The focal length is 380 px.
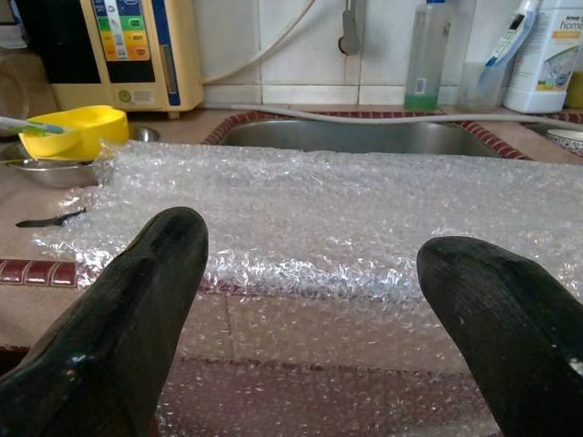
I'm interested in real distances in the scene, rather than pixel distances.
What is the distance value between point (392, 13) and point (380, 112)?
0.17 m

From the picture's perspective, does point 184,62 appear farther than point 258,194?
Yes

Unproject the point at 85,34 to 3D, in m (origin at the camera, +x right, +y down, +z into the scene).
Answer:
(-0.305, -0.273, 0.546)

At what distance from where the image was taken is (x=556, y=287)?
0.218 ft

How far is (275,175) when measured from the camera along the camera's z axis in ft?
1.03

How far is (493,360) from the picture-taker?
7.3 centimetres

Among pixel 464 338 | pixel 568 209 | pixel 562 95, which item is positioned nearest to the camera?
pixel 464 338

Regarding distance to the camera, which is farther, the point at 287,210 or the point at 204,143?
the point at 204,143

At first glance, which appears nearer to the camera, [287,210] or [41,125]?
[287,210]

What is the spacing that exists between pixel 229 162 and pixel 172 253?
252mm

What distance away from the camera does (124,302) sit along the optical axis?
6.4 centimetres

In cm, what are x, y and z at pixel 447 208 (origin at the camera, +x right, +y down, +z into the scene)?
(11.7, -0.7, 27.6)

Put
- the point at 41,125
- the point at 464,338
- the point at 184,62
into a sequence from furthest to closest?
the point at 184,62, the point at 41,125, the point at 464,338

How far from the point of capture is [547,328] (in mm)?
59

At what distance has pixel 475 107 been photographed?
2.140 feet

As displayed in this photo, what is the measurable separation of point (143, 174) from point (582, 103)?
783 millimetres

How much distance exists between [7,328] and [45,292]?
5.7cm

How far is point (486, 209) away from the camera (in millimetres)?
274

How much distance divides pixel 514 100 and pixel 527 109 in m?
0.03

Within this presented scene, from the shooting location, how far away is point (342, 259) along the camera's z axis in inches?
9.22

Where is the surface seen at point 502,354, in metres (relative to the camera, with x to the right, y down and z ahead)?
(0.040, 0.026, 0.069)

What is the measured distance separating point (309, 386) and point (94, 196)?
235 mm

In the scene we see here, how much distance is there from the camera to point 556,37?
594 mm
